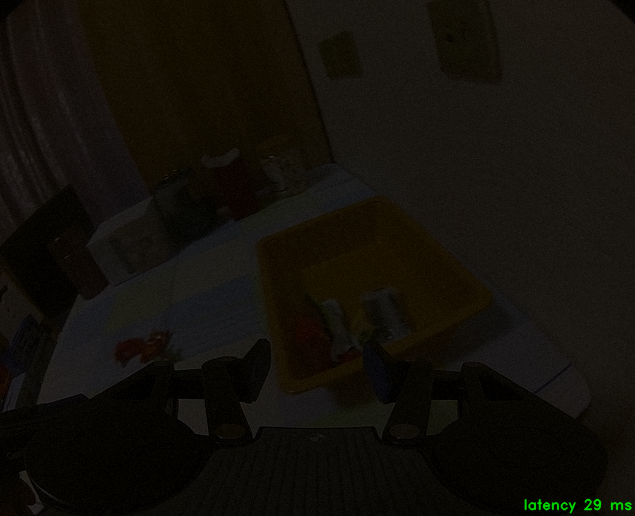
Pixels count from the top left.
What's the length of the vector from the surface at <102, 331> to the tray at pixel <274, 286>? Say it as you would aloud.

forty-four centimetres

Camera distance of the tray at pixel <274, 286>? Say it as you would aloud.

thirty-seven centimetres

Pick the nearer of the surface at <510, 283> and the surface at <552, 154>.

the surface at <552, 154>

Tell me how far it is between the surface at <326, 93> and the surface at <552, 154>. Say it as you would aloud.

fifty-eight centimetres

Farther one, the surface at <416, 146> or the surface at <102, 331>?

the surface at <102, 331>

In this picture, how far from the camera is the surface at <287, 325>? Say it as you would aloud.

thirty-two centimetres

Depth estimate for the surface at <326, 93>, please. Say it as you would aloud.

sixty-one centimetres

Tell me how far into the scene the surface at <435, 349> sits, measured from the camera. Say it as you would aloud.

thirty centimetres

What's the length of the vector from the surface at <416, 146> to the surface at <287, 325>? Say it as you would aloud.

thirty-one centimetres

